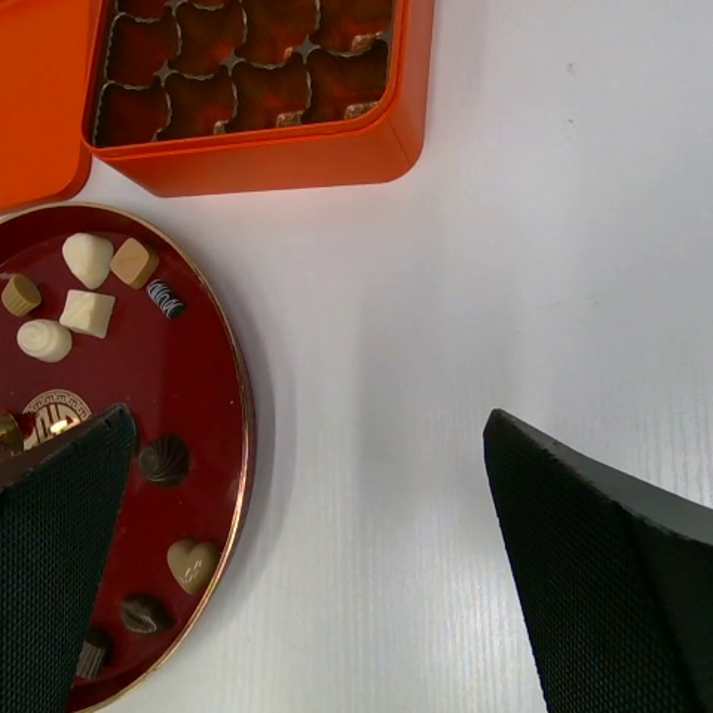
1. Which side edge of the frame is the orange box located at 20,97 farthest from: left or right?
right
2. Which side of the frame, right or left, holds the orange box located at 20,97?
left
